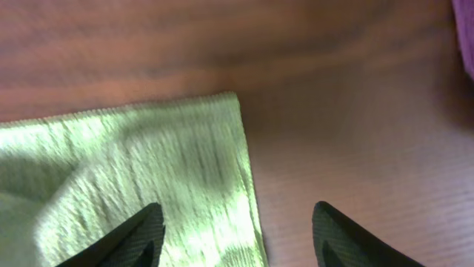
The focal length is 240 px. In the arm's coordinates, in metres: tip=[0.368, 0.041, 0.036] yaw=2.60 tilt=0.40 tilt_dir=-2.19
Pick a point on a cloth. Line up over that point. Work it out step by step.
Cloth: at (94, 163)
Going straight down, the gripper lands at: (232, 187)
Gap right in the picture ≈ -0.081 m
Gap up in the picture ≈ 0.014 m
Picture right, in the arm's axes = (cos(yaw), sin(yaw)) = (cos(2.60), sin(2.60)) = (-0.857, 0.516)
Picture up, in the arm's axes = (-sin(yaw), cos(yaw)) = (-0.516, -0.857)
Move = gap right · picture right + gap up · picture up = -0.081 · (-0.857, 0.516) + 0.014 · (-0.516, -0.857) = (0.062, -0.054) m
New position = tip + move = (0.368, 0.041) + (0.062, -0.054) = (0.430, -0.013) m
Length of the move = √(0.062² + (-0.054)²) = 0.082 m
Already lined up (within 0.02 m)? 0.082 ≥ 0.02, so no
